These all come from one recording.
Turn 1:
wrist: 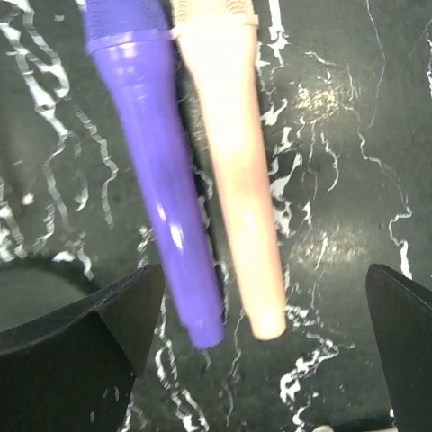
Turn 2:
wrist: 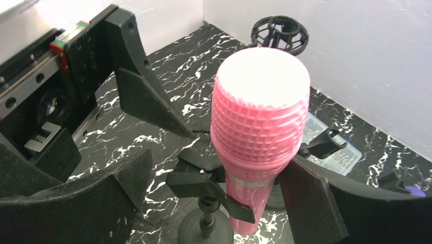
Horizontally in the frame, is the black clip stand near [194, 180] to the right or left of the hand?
Left

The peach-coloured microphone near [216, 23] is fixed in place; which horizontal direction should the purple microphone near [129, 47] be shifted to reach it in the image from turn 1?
Right

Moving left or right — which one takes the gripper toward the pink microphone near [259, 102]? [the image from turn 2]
Right

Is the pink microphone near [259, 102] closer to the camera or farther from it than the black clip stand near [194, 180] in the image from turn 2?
Closer

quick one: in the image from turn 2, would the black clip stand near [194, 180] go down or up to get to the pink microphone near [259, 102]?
Up

